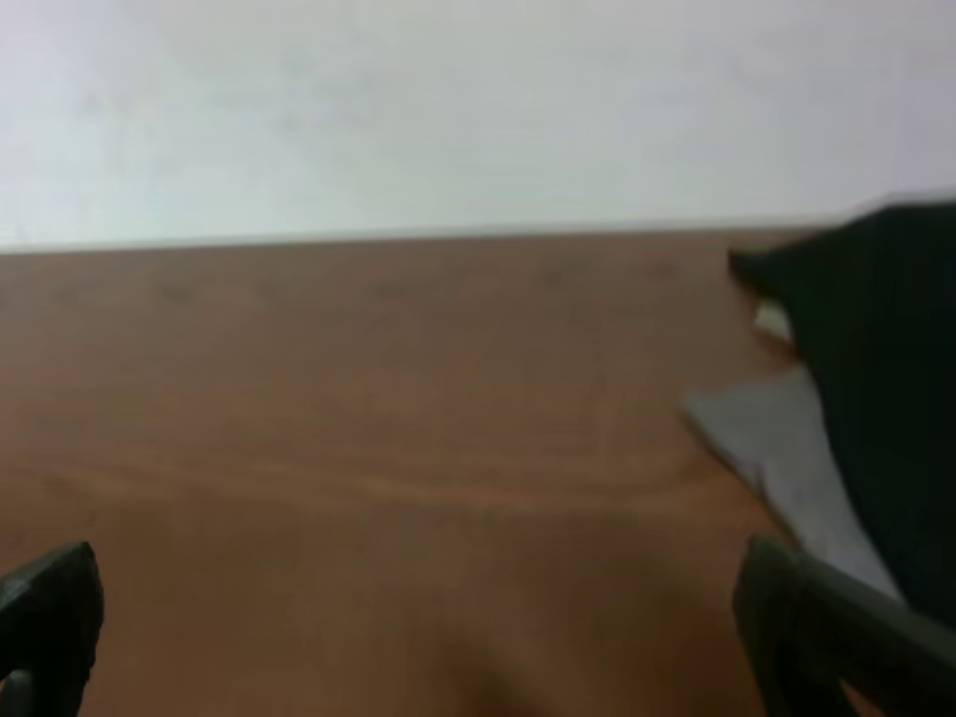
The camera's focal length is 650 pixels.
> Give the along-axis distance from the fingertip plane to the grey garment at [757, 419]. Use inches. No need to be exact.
9 inches
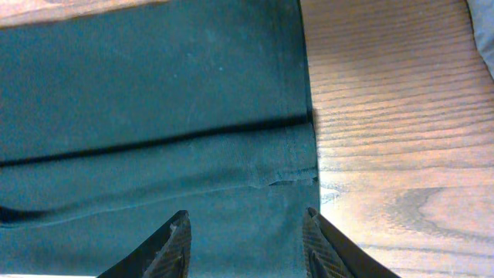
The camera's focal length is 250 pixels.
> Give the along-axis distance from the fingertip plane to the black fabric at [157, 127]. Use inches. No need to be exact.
5 inches
